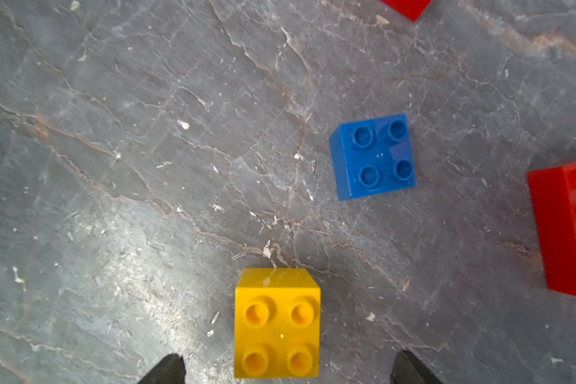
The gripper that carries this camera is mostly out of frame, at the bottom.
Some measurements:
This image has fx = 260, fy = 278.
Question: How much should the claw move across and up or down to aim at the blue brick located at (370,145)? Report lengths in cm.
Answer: right by 3.6 centimetres / up by 6.6 centimetres

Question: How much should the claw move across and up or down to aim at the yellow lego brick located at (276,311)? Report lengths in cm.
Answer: left by 0.5 centimetres / up by 1.8 centimetres

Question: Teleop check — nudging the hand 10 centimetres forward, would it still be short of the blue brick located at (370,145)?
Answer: no

